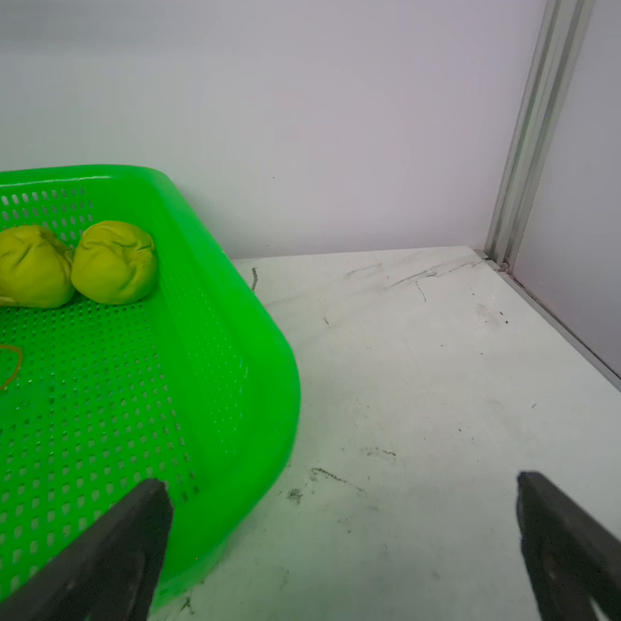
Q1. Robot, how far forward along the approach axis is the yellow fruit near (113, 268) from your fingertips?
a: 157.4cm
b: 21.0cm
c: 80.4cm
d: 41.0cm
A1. b

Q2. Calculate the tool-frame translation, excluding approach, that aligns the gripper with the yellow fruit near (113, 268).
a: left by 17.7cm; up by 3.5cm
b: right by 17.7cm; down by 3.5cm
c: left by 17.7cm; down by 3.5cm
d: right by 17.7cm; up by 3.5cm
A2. c

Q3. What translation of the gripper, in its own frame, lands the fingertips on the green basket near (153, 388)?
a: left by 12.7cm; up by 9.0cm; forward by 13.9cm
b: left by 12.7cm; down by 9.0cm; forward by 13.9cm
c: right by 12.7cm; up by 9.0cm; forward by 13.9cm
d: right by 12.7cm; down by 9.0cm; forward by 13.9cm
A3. b

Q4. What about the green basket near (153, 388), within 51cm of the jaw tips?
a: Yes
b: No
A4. a

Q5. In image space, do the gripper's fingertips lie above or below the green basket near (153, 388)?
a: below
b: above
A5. a

